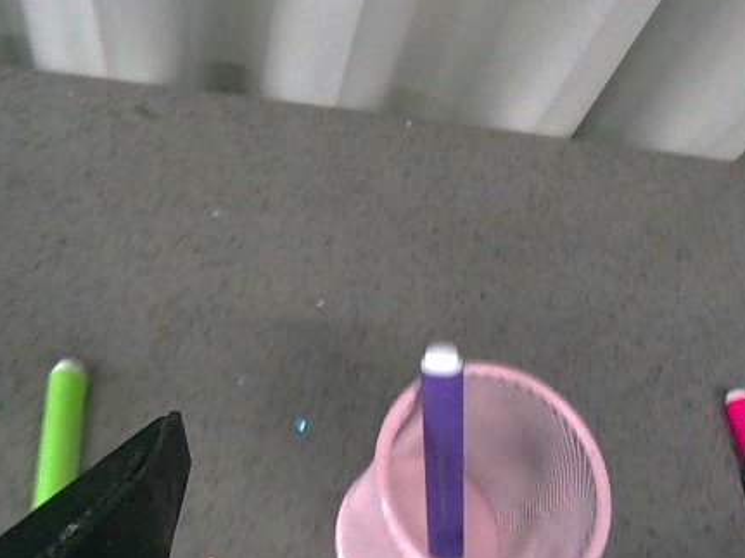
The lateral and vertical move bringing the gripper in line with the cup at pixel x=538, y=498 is 5.2 cm to the right and 15.1 cm down.
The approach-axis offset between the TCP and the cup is 13.5 cm.
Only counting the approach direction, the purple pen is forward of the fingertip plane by 12.1 cm.
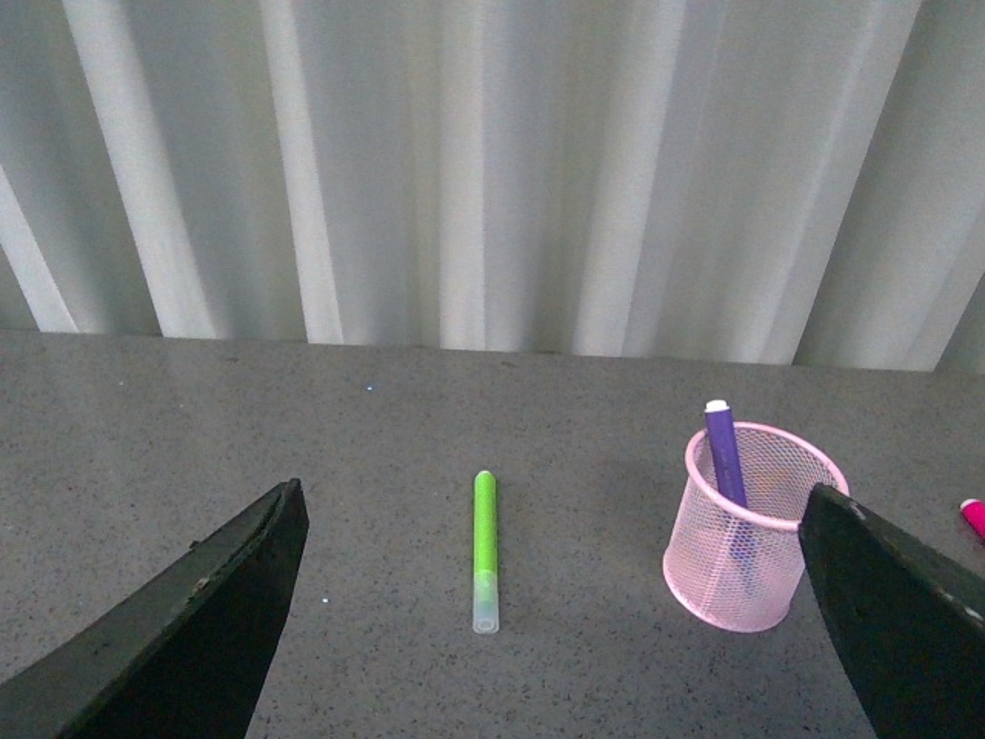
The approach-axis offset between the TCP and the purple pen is 23.1 cm.
